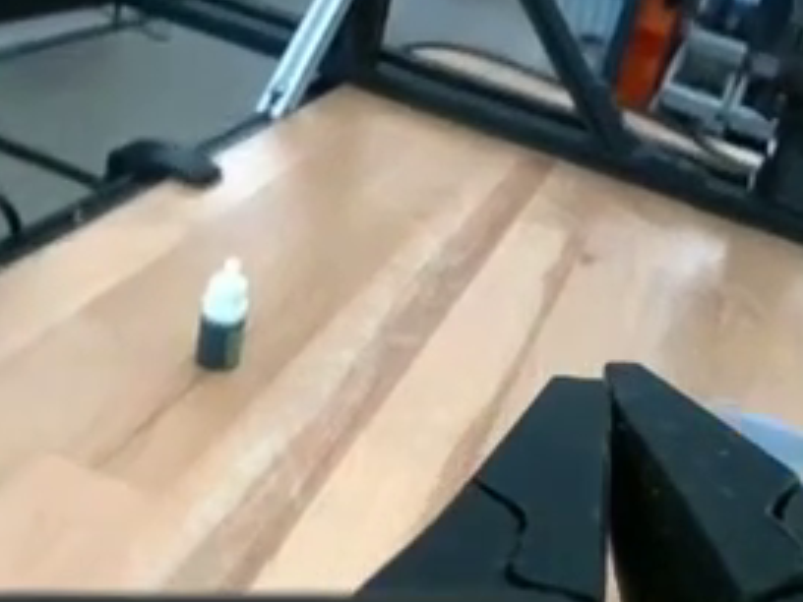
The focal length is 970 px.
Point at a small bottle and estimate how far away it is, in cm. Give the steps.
Location: (225, 293)
Edges: (216, 370), (231, 259)
Apparent size = sqrt((231 - 216)^2 + (370 - 259)^2) = 112 px
Real size ≈ 4.8 cm
Depth = focal length * real size / apparent size = 970 * 4.8 / 112 = 41.6 cm
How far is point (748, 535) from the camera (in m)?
0.07
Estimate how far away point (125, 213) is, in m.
0.50
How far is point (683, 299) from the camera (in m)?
0.58
